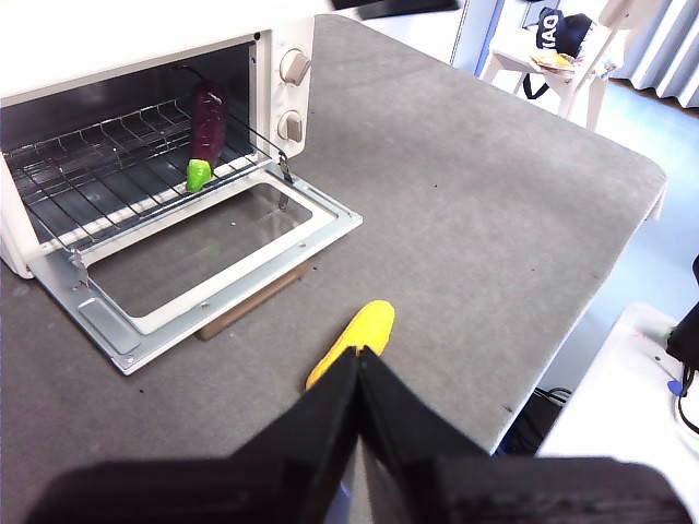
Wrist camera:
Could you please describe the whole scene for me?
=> A white appliance with two round knobs sits open on a gray tabletop, with an item resting on its wire rack. A yellow object lies on the table in front of it, near the dark gripper at the bottom of the view. A light-colored chair with some items on it is in the background.
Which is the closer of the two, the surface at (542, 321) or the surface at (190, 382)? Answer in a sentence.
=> The surface at (190, 382) is closest.
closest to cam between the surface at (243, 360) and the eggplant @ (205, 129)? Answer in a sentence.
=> The surface at (243, 360) is nearer the lens.
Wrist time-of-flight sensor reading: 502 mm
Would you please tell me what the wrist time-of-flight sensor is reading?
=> The wrist time-of-flight sensor is reading 502 mm.
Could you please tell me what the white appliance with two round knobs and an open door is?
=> A toaster oven.
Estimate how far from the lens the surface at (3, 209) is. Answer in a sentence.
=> The camera is 40.3 cm from the surface at (3, 209).
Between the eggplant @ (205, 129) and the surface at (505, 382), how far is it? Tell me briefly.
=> Roughly 41.0 cm.
